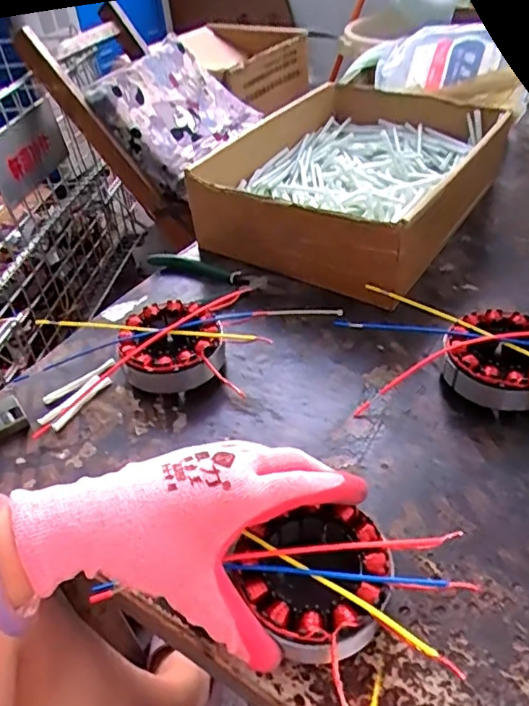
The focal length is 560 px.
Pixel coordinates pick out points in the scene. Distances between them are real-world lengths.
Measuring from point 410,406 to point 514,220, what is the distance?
1.072ft

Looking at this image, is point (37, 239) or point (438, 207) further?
point (37, 239)

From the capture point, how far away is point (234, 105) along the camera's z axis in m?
1.275

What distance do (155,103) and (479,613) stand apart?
1106 millimetres

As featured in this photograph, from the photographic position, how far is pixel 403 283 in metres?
0.511

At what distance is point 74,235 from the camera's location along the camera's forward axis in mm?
1211

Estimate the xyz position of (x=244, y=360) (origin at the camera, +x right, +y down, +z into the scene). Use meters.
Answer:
(-0.017, 0.007, 0.478)

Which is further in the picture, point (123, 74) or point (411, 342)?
point (123, 74)

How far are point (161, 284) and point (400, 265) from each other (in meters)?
0.239

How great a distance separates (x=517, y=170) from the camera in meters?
0.760

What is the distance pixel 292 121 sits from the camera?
0.689 metres

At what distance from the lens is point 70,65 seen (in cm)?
113.6

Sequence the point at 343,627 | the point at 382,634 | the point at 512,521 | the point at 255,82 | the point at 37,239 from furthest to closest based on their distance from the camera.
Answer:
the point at 255,82, the point at 37,239, the point at 512,521, the point at 382,634, the point at 343,627

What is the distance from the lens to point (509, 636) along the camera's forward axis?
0.306 meters

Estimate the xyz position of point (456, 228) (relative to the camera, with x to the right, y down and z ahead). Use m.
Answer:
(0.212, -0.138, 0.615)

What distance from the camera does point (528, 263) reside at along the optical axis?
568mm

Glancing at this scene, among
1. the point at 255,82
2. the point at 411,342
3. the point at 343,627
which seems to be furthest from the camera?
the point at 255,82

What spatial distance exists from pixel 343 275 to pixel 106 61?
108.7 cm

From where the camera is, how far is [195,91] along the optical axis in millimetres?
1223

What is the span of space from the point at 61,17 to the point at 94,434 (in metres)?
1.721

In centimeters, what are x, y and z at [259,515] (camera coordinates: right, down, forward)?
(-0.3, 8.4, 29.0)

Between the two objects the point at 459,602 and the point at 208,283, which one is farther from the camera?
the point at 208,283

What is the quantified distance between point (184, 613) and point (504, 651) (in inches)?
6.82
